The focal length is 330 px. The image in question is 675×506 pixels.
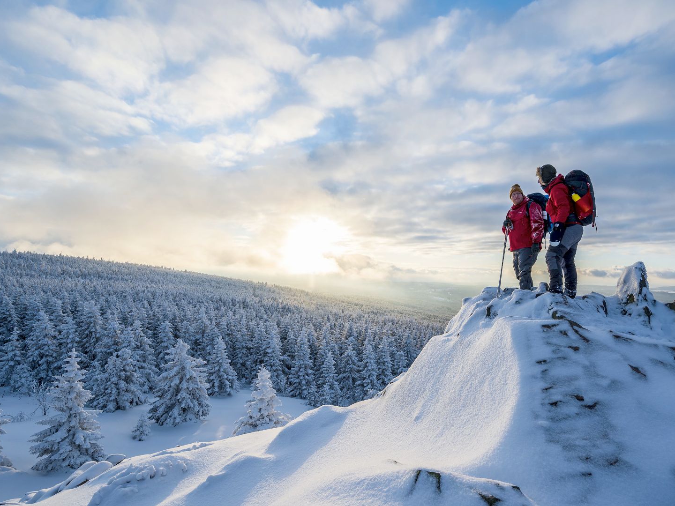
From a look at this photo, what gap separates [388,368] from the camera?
4021 centimetres

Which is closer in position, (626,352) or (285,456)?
(626,352)

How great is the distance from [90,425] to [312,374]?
960 inches

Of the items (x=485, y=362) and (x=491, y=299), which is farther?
(x=491, y=299)

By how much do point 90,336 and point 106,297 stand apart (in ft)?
90.3

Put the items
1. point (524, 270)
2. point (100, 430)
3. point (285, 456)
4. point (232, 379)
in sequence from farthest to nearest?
point (232, 379)
point (100, 430)
point (524, 270)
point (285, 456)

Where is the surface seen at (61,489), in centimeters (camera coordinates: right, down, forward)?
(-456, 397, 585)

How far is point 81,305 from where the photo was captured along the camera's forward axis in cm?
5174

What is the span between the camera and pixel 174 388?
28.1 metres

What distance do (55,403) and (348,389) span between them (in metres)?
29.8

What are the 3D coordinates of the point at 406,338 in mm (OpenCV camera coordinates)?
(10854, 13352, 49446)

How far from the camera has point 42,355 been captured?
1596 inches

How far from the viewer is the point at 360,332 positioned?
179 feet

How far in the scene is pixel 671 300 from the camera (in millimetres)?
6287

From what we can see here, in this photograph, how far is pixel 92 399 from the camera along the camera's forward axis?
33.6 metres

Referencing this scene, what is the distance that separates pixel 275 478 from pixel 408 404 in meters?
2.20

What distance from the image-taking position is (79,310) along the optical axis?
51.5 metres

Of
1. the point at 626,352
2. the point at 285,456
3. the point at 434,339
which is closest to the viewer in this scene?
the point at 626,352

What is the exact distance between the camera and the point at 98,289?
241ft

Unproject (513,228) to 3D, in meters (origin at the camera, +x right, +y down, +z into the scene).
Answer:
(4.53, -0.60, 7.95)

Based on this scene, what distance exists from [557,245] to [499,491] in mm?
6013

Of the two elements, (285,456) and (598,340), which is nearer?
(598,340)

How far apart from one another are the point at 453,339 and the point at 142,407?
3911 cm
